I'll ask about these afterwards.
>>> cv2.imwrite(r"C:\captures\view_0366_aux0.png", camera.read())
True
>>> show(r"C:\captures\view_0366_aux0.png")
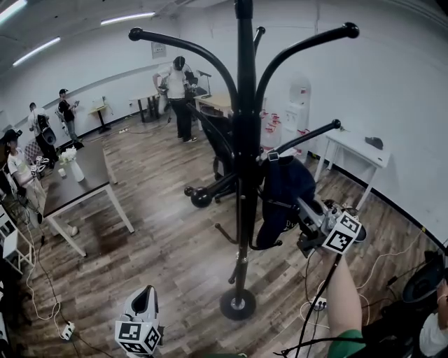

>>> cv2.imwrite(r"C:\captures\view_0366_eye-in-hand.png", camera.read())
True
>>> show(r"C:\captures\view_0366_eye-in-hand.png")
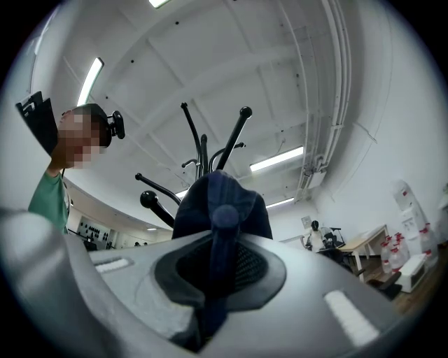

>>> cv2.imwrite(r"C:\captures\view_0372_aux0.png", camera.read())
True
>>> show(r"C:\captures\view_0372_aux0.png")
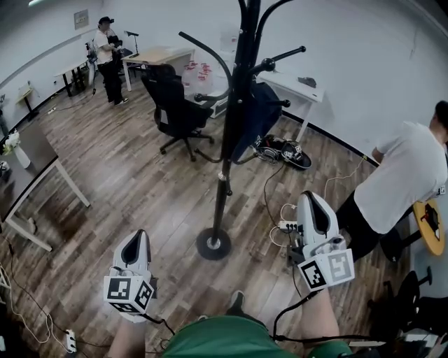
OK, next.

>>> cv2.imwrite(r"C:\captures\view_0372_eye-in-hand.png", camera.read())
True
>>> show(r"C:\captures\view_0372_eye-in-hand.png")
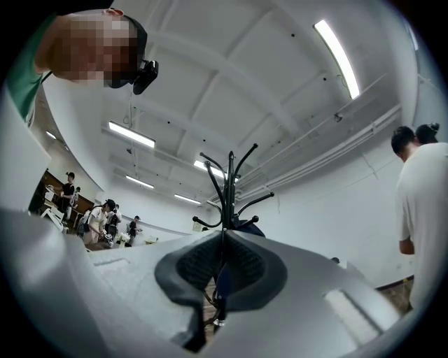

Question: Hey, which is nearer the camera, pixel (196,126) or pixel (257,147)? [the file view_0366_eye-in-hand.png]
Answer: Pixel (196,126) is nearer.

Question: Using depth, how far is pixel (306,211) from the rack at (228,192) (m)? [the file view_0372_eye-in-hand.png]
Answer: Straight line: 2.57m.

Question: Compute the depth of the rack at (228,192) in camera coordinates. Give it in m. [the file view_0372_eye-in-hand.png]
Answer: That's 0.44m.

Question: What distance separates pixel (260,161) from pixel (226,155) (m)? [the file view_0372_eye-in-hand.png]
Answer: Best guess: 1.15m.

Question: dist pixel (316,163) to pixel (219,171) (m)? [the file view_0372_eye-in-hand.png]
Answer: I'd say 2.31m.

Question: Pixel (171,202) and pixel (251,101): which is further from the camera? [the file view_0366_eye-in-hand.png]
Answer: Pixel (171,202) is more distant.

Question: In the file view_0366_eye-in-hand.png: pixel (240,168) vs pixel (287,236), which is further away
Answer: The more distant is pixel (287,236).

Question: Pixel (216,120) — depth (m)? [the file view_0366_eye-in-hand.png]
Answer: Somewhere near 2.32m.

